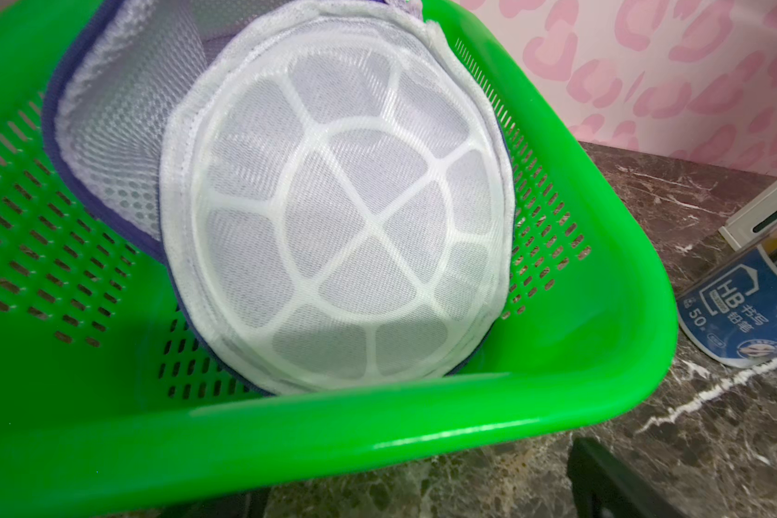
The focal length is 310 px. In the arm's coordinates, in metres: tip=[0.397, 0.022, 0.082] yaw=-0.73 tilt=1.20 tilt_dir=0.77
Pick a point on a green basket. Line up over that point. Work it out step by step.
Green basket: at (119, 422)
Spot straight below the gripper: (420, 452)
Gap right in the picture ≈ -0.068 m
Gap up in the picture ≈ -0.003 m
Picture right, in the arm's axes = (cos(yaw), sin(yaw)) = (cos(-0.73), sin(-0.73)) = (0.745, -0.667)
Picture up, in the arm's axes = (-sin(yaw), cos(yaw)) = (0.667, 0.745)
Move = gap right · picture right + gap up · picture up = -0.068 · (0.745, -0.667) + (-0.003) · (0.667, 0.745) = (-0.053, 0.043) m
Target = tip + move = (0.397, 0.022) + (-0.053, 0.043) = (0.344, 0.065) m
Length of the move = √((-0.053)² + 0.043²) = 0.068 m
Lined up to begin with (within 0.02 m)? 0.068 ≥ 0.02, so no
